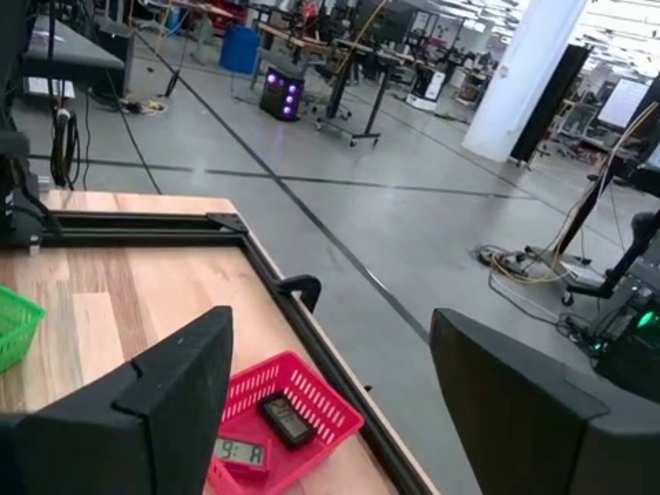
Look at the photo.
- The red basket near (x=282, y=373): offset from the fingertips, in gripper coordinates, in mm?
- left: 20 millimeters, down: 247 millimeters, forward: 319 millimeters
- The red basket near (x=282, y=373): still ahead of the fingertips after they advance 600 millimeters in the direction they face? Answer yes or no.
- no
